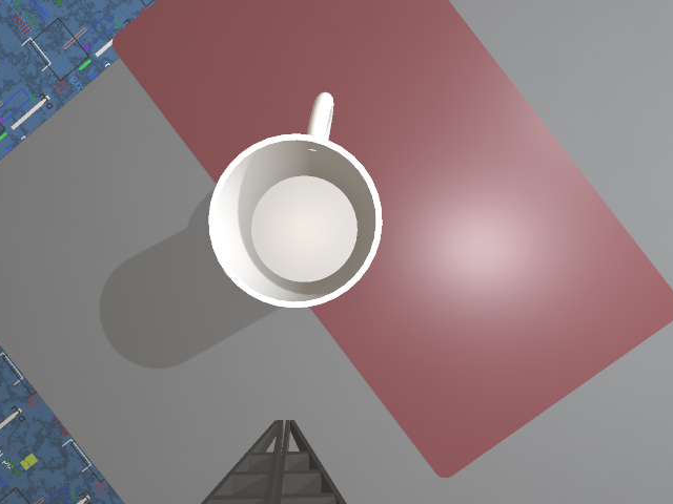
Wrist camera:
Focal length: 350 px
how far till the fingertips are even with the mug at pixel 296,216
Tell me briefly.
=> Something like 5.4 inches.
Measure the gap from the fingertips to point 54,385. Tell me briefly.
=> The gap is 9.8 inches.
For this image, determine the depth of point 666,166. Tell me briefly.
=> The camera is 10.2 inches from point 666,166.
